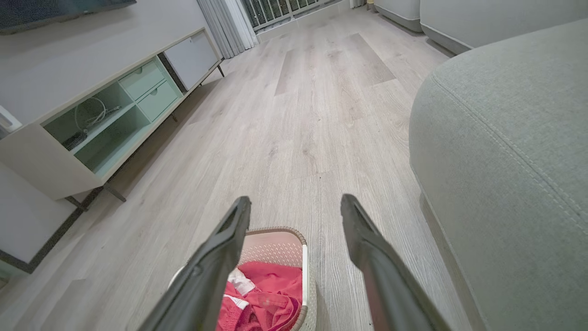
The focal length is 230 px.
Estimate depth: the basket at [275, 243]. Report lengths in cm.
Around 55.9 cm
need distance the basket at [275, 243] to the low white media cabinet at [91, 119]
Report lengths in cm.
Around 148.8 cm
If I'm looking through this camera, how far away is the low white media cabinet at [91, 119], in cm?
Around 134.5 cm
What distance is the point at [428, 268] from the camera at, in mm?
Around 500 mm
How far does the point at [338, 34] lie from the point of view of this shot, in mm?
Around 2407 mm
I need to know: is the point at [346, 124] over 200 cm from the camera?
No
